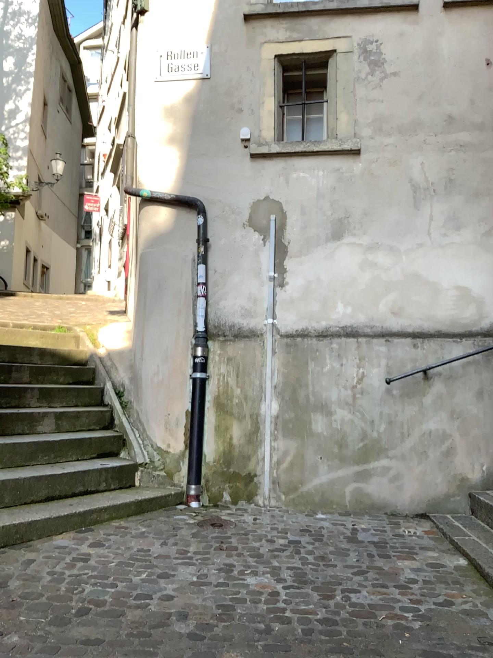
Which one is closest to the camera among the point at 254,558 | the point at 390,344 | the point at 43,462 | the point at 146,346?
the point at 254,558

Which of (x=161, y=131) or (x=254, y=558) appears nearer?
(x=254, y=558)

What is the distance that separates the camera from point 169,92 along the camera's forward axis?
16.0ft

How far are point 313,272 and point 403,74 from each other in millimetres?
1816

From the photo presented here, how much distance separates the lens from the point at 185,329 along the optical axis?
445 cm

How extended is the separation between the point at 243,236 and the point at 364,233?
985mm

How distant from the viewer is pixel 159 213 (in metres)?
4.78

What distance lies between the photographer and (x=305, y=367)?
4277 millimetres

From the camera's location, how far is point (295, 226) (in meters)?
4.54

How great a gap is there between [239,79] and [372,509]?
365cm

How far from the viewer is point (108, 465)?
4.04 metres

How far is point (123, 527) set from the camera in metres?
3.45

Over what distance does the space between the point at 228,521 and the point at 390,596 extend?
52.0 inches

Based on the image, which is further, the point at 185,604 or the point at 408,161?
the point at 408,161

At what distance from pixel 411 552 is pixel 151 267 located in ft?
9.70

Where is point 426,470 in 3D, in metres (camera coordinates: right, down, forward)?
(1.29, 1.04, 4.00)

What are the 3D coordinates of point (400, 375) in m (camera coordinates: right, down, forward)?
(1.16, 0.36, 4.18)

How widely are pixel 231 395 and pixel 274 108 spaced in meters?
2.46

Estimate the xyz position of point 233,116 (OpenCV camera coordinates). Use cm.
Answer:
(-12, -180, 471)

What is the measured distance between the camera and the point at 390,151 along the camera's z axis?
453 centimetres

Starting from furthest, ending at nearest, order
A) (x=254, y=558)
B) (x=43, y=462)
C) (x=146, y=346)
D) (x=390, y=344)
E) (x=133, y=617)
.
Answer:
(x=146, y=346) → (x=390, y=344) → (x=43, y=462) → (x=254, y=558) → (x=133, y=617)

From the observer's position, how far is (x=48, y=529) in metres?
3.31

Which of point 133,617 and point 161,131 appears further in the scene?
point 161,131
